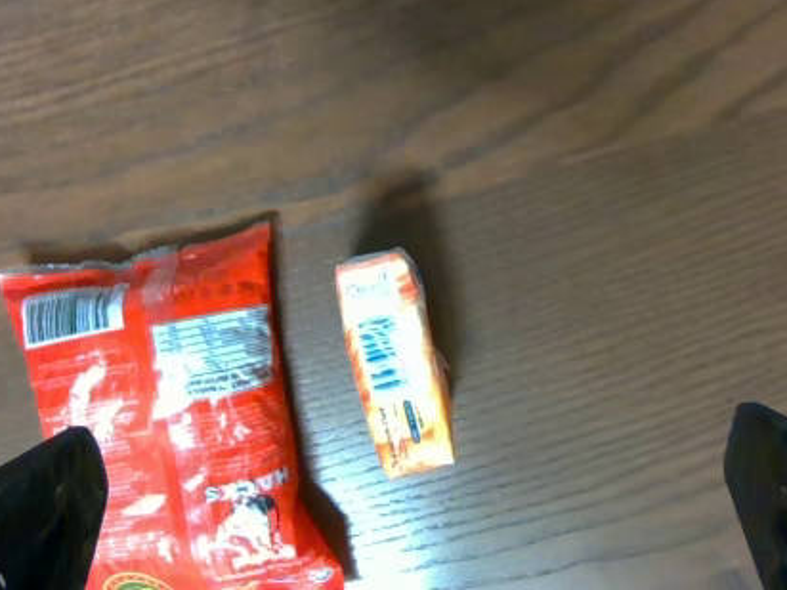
Is the red pouch @ [144, 331] sitting left or right of the fingertips?
=> left
How much reach is still needed along the approach axis to get level with the red pouch @ [144, 331] in cm? Number only.
=> 12.5
Quick check: fingertips to the white barcode label @ [71, 314], along the approach axis, how far in cm? Number only.
=> 13.0
What's the lateral misalignment of the packet @ [390, 348] relative to the jaws in cm?
=> 0.4 to the left
What's the lateral misalignment of the white barcode label @ [71, 314] relative to the jaws in cm?
=> 12.6 to the left
